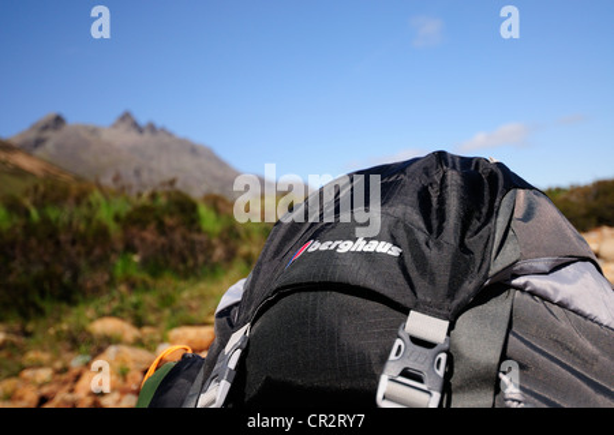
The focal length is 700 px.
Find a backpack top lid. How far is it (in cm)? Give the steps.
Position in the image: (415, 236)
Edge pixels: (259, 258), (562, 217)
Apparent size = sqrt((562 - 259)**2 + (258 - 217)**2) = 306 px
Real size ~ 27.0 cm
Depth = focal length * real size / apparent size = 700 * 27.0 / 306 = 61.8 cm
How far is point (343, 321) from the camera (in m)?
0.56
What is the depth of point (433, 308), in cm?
53.6
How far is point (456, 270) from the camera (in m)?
0.56
